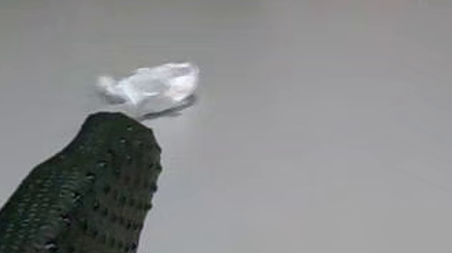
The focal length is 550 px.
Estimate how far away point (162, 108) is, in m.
0.37
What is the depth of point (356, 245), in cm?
24.8
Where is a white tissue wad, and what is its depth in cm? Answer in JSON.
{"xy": [155, 90], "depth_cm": 36.9}
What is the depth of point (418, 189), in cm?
29.1
